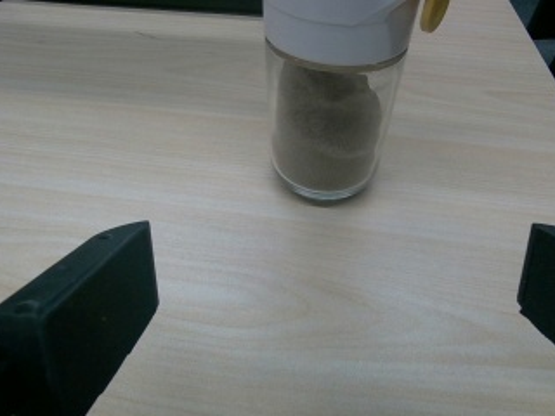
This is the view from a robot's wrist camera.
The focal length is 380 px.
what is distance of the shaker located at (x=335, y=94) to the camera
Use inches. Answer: 5.4
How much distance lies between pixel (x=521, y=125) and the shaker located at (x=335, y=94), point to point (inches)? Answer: 6.1
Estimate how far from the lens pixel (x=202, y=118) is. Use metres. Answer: 0.235
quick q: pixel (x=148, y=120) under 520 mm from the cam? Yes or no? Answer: Yes.
